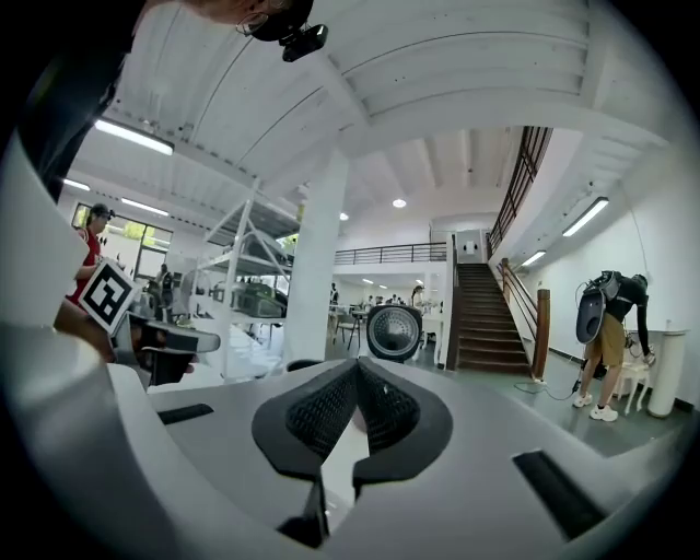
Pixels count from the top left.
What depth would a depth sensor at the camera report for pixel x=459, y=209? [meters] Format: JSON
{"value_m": 5.29}
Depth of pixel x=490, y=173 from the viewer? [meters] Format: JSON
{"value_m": 3.86}
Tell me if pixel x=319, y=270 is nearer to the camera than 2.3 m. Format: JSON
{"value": true}
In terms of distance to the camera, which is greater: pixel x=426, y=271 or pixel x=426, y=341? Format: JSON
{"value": "pixel x=426, y=271"}
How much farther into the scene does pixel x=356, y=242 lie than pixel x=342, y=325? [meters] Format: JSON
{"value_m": 4.46}
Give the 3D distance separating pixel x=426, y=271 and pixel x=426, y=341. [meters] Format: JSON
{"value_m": 3.29}
